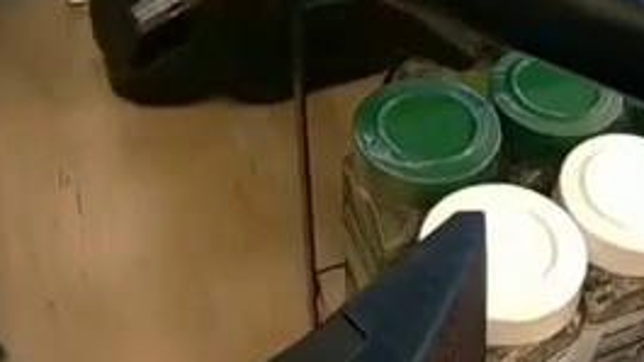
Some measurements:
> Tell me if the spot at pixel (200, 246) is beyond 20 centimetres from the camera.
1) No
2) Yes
2) Yes
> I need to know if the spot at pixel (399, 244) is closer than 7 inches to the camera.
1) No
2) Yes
1) No
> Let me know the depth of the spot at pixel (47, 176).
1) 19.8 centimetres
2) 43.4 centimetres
2) 43.4 centimetres
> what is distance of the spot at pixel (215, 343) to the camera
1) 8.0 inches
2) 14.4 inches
2) 14.4 inches
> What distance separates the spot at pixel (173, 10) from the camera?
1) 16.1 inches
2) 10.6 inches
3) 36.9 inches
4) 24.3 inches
2) 10.6 inches
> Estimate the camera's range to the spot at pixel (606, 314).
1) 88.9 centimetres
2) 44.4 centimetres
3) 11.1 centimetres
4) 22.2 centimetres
4) 22.2 centimetres
